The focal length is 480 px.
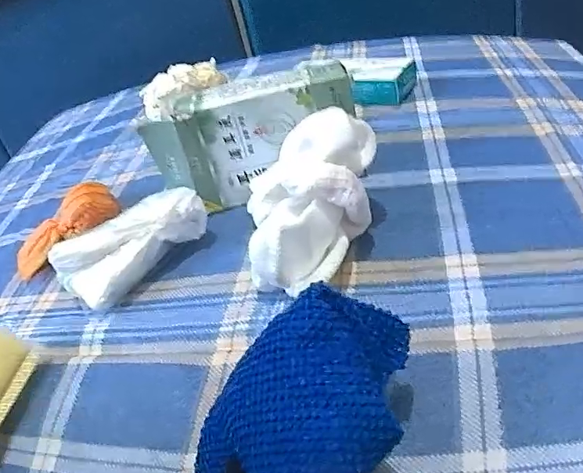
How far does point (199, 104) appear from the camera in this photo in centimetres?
21.8

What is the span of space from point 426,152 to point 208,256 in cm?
12.5

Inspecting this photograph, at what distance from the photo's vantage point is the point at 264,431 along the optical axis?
97mm

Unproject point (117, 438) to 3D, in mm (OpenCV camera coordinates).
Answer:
(-61, 67, 146)

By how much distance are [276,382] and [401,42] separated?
1.325 ft

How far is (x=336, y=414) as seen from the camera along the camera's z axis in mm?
93

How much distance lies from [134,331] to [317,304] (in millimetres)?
108

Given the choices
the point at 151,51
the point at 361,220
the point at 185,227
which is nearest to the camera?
the point at 361,220

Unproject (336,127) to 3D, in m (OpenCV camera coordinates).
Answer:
(0.017, -0.042, 0.181)

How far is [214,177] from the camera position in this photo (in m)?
0.234

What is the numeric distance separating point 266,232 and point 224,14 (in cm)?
55.0

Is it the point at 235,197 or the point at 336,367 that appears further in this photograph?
the point at 235,197

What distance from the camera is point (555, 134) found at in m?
0.246

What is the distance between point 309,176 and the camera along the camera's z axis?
17.3cm

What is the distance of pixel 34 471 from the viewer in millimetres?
142

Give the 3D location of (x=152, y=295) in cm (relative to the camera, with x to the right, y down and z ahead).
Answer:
(-6.1, 2.4, 20.4)

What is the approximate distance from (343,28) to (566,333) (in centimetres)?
62.8

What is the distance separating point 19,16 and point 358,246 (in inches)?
23.28

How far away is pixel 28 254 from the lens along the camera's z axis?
24.7cm

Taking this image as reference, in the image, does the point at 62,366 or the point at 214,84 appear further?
the point at 214,84

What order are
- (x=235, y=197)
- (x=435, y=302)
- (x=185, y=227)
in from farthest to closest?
1. (x=235, y=197)
2. (x=185, y=227)
3. (x=435, y=302)

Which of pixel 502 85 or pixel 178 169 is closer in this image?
pixel 178 169

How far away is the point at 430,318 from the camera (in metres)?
0.159
